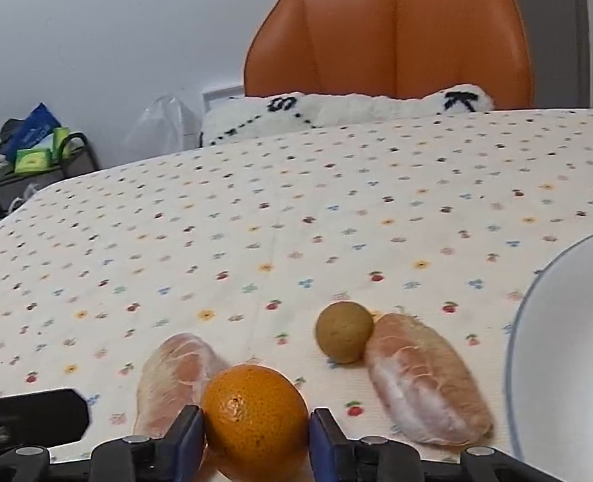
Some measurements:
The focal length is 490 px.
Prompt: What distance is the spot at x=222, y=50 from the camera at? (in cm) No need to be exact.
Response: The depth is 161 centimeters.

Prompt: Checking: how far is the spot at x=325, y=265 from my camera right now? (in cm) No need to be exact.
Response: 27 centimeters from the camera.

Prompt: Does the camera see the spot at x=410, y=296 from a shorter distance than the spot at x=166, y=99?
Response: Yes

